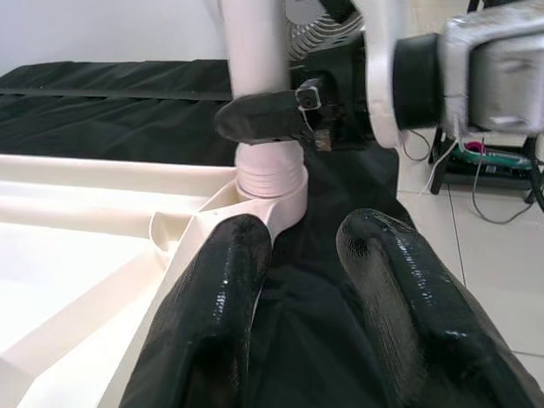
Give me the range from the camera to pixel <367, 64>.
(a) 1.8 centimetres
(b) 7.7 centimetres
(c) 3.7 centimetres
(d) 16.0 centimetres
d
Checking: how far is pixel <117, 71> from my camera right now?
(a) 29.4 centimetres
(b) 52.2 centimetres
b
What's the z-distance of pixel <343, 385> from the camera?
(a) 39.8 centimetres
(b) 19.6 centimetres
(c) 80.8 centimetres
b
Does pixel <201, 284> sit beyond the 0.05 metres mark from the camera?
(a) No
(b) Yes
b
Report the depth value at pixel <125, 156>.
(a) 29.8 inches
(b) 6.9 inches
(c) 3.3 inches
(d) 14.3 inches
d
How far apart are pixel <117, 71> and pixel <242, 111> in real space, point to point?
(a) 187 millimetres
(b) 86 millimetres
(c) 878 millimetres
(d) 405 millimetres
d
